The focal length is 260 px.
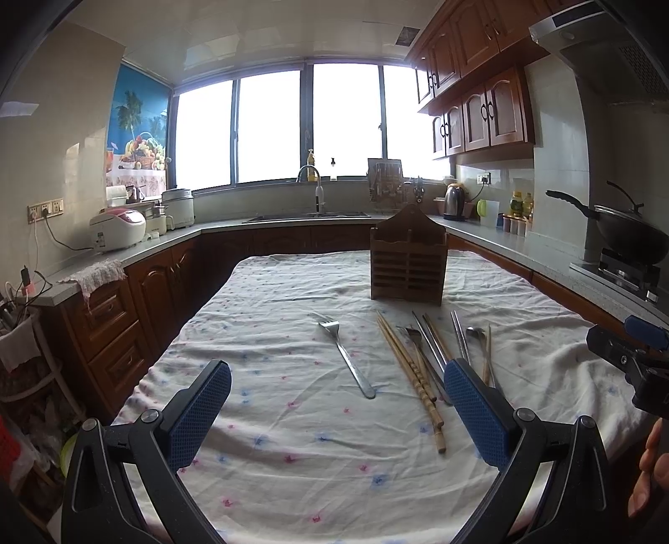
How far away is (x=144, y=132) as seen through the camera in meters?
1.375

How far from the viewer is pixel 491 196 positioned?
5.528 feet

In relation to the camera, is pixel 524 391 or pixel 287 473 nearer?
pixel 287 473

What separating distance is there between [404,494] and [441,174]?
2.570 meters

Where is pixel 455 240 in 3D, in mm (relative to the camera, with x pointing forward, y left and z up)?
(1160, -572, 224)

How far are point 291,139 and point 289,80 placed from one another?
24.27 inches

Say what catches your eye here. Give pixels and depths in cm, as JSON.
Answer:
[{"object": "flowered tablecloth", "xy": [292, 460], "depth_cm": 18.8}, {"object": "lone fork", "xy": [346, 356], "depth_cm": 33.1}]

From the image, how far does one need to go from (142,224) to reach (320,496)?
146.0 centimetres

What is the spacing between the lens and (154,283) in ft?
3.239

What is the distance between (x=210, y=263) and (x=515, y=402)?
165.6 centimetres

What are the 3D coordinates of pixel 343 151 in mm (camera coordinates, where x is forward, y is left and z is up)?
(2050, -53, 1170)

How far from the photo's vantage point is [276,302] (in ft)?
1.642

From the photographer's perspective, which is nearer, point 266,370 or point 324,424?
point 324,424

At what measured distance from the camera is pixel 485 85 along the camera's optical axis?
992mm

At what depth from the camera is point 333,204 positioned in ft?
6.561

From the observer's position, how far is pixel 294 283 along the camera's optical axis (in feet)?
1.981

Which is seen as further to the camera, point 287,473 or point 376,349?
point 376,349

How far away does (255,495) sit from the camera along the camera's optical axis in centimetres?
15.1
